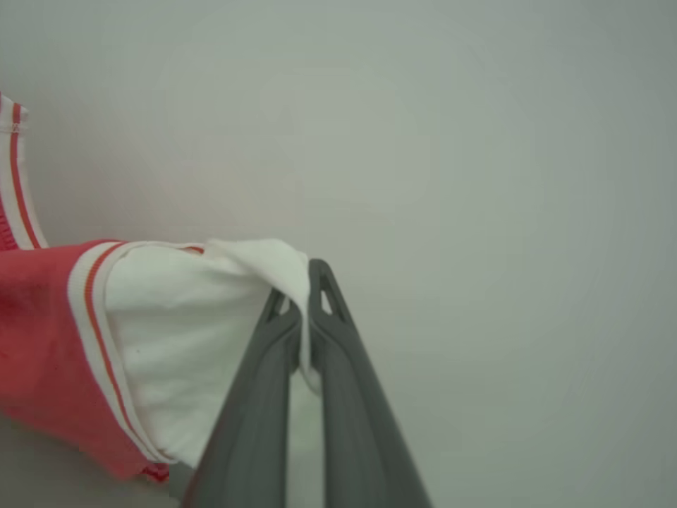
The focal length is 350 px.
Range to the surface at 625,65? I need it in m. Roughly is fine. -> About 0.23 m.
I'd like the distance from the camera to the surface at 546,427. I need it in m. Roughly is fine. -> About 0.32 m.
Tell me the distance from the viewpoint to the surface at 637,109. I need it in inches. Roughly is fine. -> About 9 in.
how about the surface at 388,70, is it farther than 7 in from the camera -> Yes.
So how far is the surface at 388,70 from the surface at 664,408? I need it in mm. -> About 350 mm.
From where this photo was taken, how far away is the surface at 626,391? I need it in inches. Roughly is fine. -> About 12 in.
